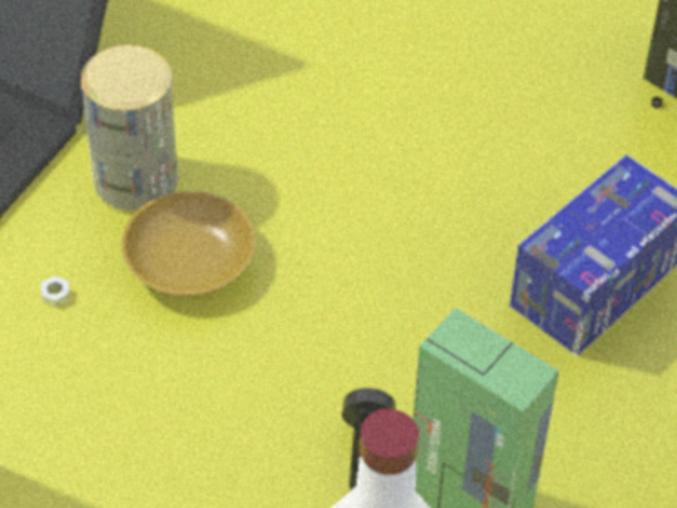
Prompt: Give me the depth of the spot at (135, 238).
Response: 1.40 meters

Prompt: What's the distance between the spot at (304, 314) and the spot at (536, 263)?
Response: 0.18 meters

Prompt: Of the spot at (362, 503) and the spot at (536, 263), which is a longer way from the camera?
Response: the spot at (536, 263)

